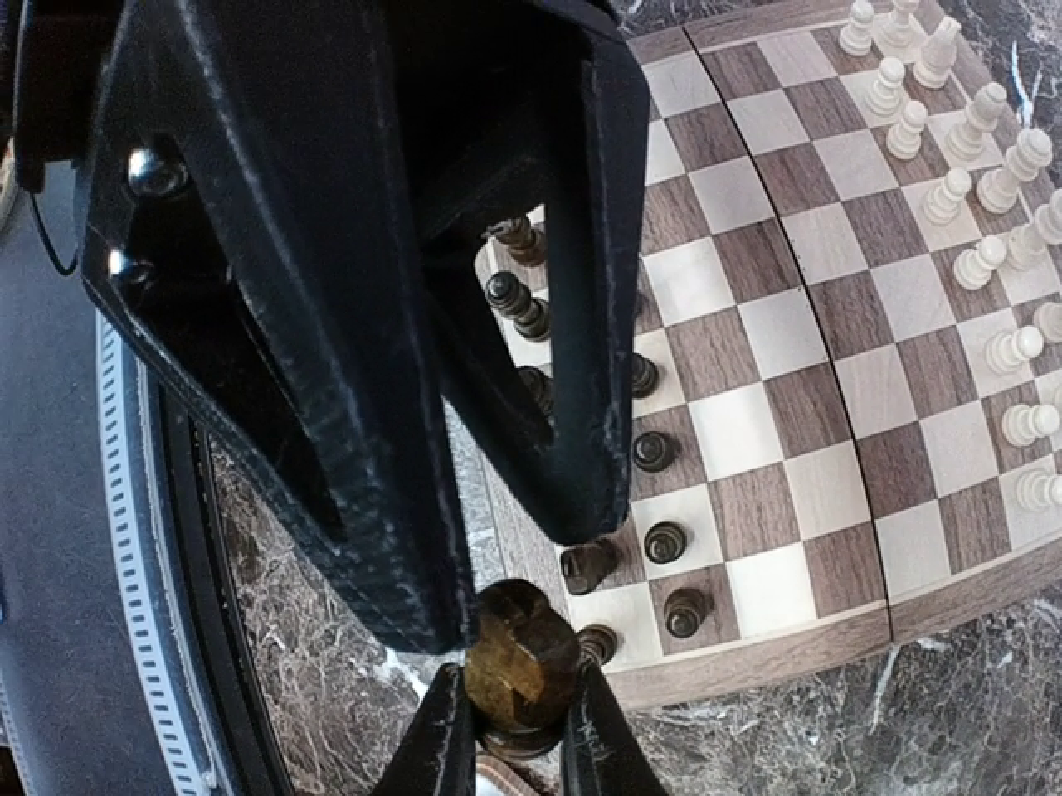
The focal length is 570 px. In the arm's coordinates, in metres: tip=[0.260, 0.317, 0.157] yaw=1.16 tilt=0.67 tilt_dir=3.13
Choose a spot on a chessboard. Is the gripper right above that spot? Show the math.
Chessboard: at (842, 485)
Going straight down, the gripper lands at: (517, 688)
Gap right in the picture ≈ 0.088 m
Gap up in the picture ≈ 0.034 m
Picture right, in the arm's axes = (cos(yaw), sin(yaw)) = (cos(1.16), sin(1.16)) = (0.399, 0.917)
Picture up, in the arm's axes = (-sin(yaw), cos(yaw)) = (-0.917, 0.399)
Move = gap right * picture right + gap up * picture up = 0.088 * (0.399, 0.917) + 0.034 * (-0.917, 0.399) = (0.004, 0.094) m
New position = tip + move = (0.260, 0.317) + (0.004, 0.094) = (0.264, 0.411) m
Distance to move = sqrt(0.004^2 + 0.094^2) = 0.094 m
Lined up (within 0.02 m)? 0.094 >= 0.02, so no
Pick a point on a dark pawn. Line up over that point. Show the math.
Dark pawn: at (510, 297)
Going straight down, the gripper lands at: (517, 688)
Gap right in the picture ≈ -0.025 m
Gap up in the picture ≈ 0.100 m
Picture right, in the arm's axes = (cos(yaw), sin(yaw)) = (cos(1.16), sin(1.16)) = (0.399, 0.917)
Picture up, in the arm's axes = (-sin(yaw), cos(yaw)) = (-0.917, 0.399)
Move = gap right * picture right + gap up * picture up = -0.025 * (0.399, 0.917) + 0.100 * (-0.917, 0.399) = (-0.102, 0.017) m
New position = tip + move = (0.260, 0.317) + (-0.102, 0.017) = (0.158, 0.334) m
Distance to move = sqrt((-0.102)^2 + 0.017^2) = 0.103 m
Already lined up (within 0.02 m)? 0.103 >= 0.02, so no
